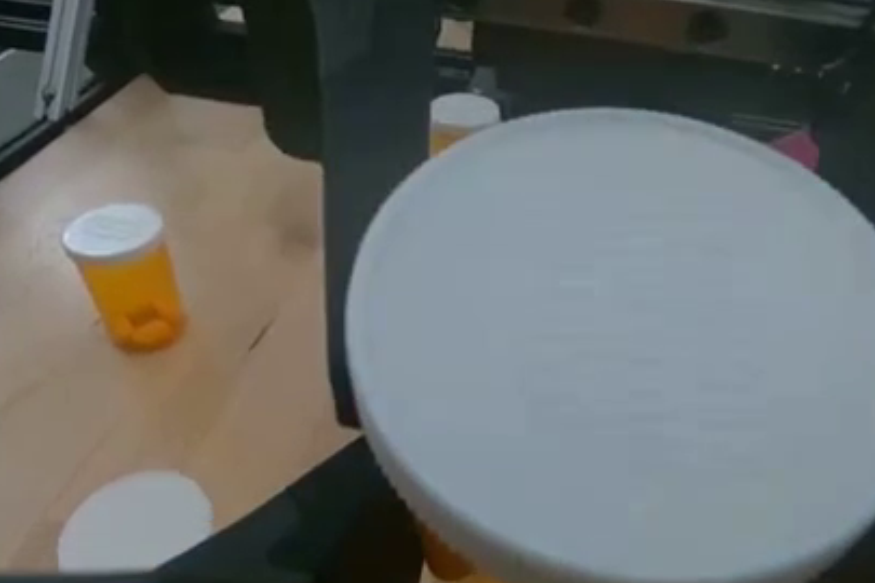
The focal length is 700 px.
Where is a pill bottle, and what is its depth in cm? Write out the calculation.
Pixel: (113, 238)
Endpoints: (106, 206), (141, 351)
Size in the image = √((141 − 106)² + (351 − 206)²) = 149 px
Physical size ≈ 7.4 cm
Depth = focal length × physical size ÷ size in the image = 700 × 7.4 ÷ 149 = 34.8 cm
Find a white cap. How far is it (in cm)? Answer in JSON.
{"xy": [642, 337], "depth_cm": 5.6}
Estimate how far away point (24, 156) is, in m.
0.49
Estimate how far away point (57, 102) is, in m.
0.53
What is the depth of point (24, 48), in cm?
62.6
